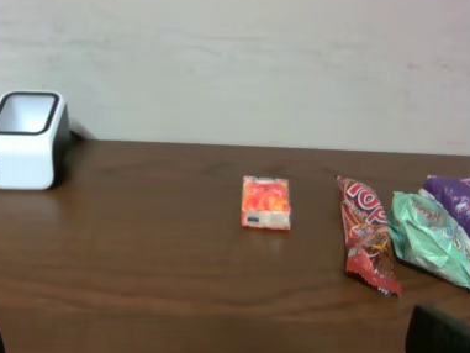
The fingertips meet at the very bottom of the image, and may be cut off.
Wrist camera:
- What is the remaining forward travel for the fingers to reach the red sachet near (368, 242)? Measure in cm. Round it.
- 26 cm
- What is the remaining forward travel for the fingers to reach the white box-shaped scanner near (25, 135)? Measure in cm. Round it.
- 37 cm
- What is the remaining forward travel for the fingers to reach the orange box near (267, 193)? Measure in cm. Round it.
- 33 cm
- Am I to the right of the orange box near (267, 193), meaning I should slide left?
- no
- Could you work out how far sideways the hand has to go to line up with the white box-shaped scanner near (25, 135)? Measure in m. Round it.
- left 0.20 m
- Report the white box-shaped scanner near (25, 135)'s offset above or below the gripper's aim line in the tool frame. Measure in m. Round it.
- down 0.05 m
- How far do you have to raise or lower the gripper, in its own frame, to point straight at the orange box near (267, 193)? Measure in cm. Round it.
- down 10 cm
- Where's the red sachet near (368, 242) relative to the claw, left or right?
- right
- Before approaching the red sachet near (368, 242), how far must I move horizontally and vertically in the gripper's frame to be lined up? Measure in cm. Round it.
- right 16 cm, then down 12 cm
